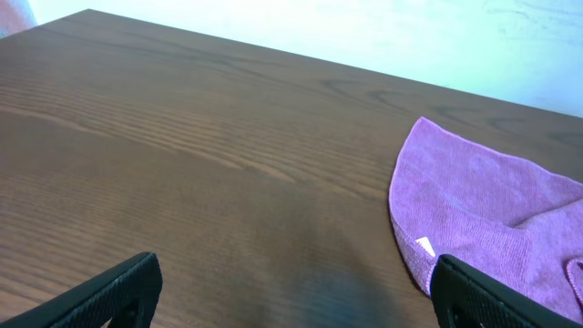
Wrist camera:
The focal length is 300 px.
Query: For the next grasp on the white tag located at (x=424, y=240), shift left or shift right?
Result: Right!
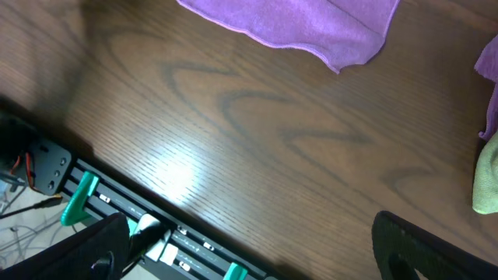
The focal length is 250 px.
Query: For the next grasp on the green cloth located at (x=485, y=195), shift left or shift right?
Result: Right!
